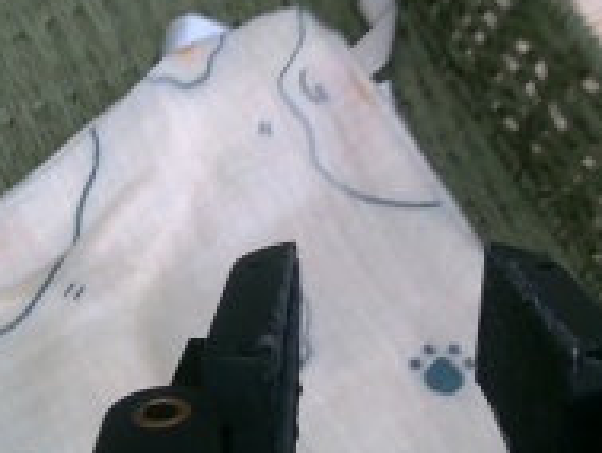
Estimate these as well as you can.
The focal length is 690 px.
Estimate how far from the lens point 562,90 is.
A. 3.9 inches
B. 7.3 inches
B

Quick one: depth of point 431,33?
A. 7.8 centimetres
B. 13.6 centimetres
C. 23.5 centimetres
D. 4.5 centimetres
C

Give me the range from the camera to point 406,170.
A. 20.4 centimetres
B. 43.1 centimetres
A

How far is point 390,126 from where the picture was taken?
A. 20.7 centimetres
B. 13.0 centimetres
A

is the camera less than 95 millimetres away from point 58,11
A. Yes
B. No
B

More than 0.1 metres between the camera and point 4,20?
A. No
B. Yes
B

